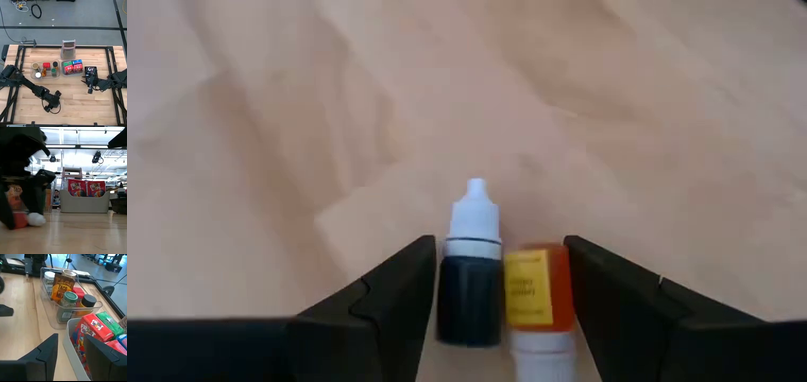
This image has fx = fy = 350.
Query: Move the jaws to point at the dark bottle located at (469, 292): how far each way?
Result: Left by 0.4 in, down by 0.1 in
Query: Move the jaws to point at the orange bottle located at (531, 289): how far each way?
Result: Right by 0.3 in, down by 0.0 in
